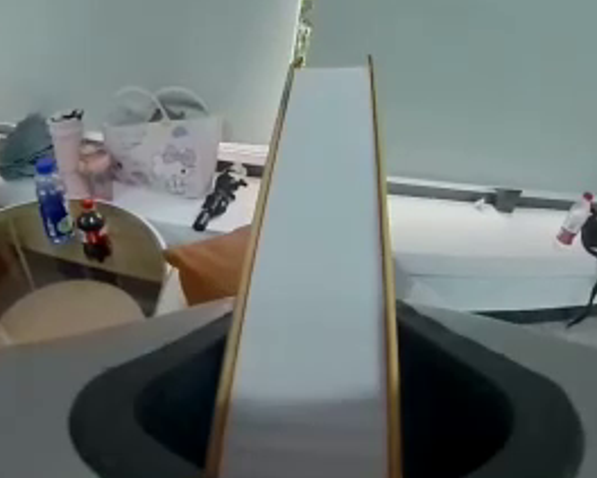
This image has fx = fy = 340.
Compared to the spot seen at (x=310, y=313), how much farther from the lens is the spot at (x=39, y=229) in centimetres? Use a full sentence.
Relative to the spot seen at (x=310, y=313), the spot at (x=39, y=229) is further back by 81.2 cm.
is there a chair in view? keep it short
Yes, on the left
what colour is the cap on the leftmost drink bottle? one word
Blue
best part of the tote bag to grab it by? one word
Handles
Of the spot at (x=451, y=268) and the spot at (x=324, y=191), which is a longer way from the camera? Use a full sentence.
Of the spot at (x=451, y=268) and the spot at (x=324, y=191), the one with the larger depth is the spot at (x=451, y=268).
